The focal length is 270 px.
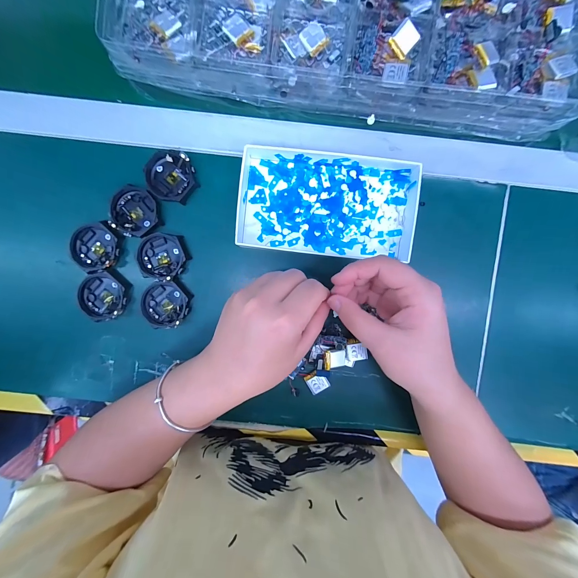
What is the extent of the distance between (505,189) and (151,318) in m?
0.404

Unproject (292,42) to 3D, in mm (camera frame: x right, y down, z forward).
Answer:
(4, -227, 247)

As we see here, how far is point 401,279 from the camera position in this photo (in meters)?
0.195

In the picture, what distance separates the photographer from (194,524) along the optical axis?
0.185 meters

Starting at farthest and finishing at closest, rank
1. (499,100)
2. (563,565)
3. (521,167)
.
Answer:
(521,167)
(499,100)
(563,565)

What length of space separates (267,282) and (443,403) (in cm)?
16.3

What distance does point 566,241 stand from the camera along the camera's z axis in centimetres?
30.9

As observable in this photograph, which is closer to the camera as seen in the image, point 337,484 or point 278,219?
point 337,484

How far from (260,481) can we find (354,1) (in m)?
0.442

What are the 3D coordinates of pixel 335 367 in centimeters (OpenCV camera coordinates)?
(4.9, 8.3, 28.6)

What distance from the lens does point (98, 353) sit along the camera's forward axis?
300 millimetres

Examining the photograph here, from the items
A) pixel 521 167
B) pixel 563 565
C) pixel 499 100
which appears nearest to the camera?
pixel 563 565

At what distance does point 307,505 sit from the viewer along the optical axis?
218mm

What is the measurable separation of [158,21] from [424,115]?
0.265 metres

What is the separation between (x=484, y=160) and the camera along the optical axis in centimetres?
28.7

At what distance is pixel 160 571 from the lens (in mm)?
161

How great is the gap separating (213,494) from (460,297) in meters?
0.304

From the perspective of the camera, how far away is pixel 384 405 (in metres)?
0.301

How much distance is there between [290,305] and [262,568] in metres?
0.171

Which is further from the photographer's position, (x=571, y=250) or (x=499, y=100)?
(x=571, y=250)

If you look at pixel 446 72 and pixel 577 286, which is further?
pixel 577 286

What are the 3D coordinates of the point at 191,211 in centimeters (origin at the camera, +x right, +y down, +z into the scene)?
(-10.9, -8.6, 29.9)

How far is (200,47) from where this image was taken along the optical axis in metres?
0.245
